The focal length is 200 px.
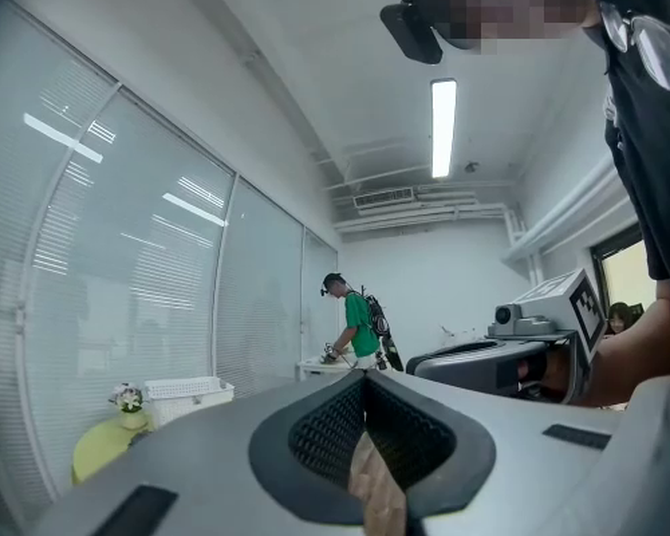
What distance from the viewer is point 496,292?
2442 mm

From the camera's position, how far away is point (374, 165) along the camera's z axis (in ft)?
9.079

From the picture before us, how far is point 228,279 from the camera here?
1.432 meters

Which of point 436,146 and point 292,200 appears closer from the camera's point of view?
point 436,146

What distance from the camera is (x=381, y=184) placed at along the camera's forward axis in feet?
10.263

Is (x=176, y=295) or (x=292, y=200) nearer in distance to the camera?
(x=176, y=295)

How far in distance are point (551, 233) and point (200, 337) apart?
329.6 cm

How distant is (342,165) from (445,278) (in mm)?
2277

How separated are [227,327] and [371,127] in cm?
254.7

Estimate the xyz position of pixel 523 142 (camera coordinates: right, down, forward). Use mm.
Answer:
(2392, -1688, 1716)

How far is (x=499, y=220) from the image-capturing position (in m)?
2.671

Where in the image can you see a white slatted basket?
(186, 391)

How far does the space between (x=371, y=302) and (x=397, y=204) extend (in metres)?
1.637

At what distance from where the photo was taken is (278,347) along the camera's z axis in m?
1.814

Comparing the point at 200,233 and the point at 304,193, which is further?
the point at 304,193

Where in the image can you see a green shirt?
(361, 323)

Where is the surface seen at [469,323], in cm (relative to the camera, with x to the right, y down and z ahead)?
(194.3, 82.3, 249.6)

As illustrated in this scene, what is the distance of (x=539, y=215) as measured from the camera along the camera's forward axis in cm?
185.6

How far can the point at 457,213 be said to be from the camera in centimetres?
262.1
